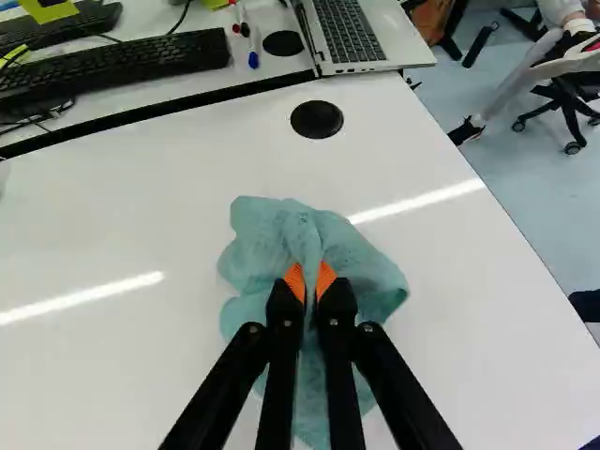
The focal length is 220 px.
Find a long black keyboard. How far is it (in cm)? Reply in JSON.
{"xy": [113, 68], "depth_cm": 37.8}
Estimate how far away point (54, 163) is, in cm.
34.0
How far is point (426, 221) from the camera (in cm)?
29.8
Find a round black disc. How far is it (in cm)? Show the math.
Position in the image: (318, 118)
Edge pixels: (290, 120), (343, 120)
Apparent size = 343 − 290 = 53 px
Actual size ≈ 8.9 cm
Depth = focal length × actual size / apparent size = 220 × 8.9 / 53 = 36.9 cm
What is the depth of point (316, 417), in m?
0.157
